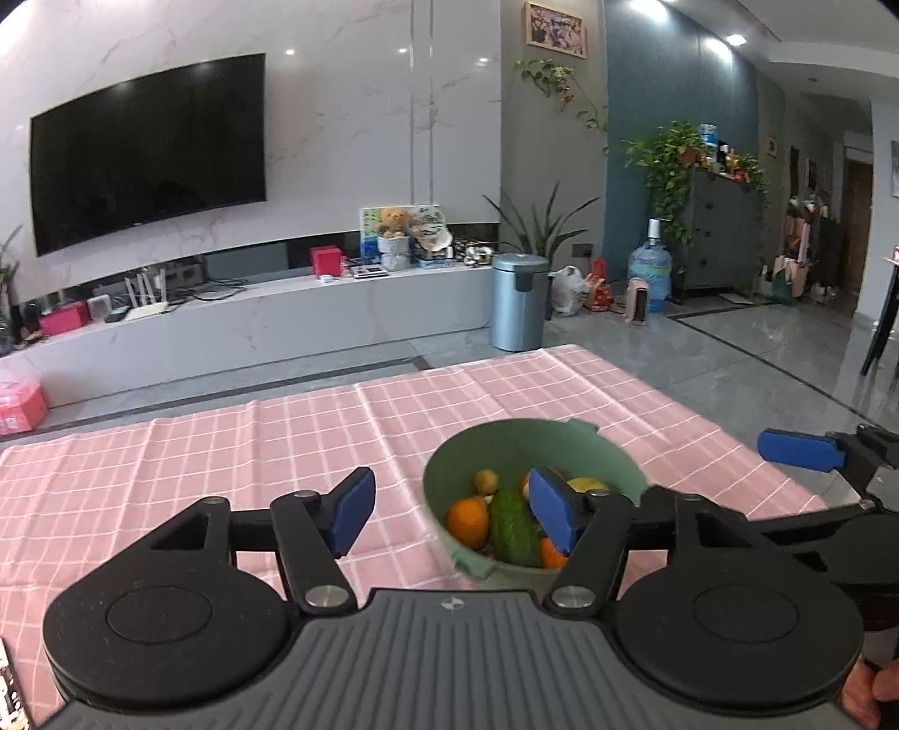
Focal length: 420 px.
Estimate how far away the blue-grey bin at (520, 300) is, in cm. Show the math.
Real size ≈ 22.8 cm
Edges: (492, 302), (546, 304)
Size in the image = √((546 − 492)² + (304 − 302)²) = 54 px
Distance = focal length × real size / size in the image = 420 × 22.8 / 54 = 177.3 cm
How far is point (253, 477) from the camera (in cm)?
44.0
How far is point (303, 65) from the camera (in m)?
1.39
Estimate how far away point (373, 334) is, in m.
1.83
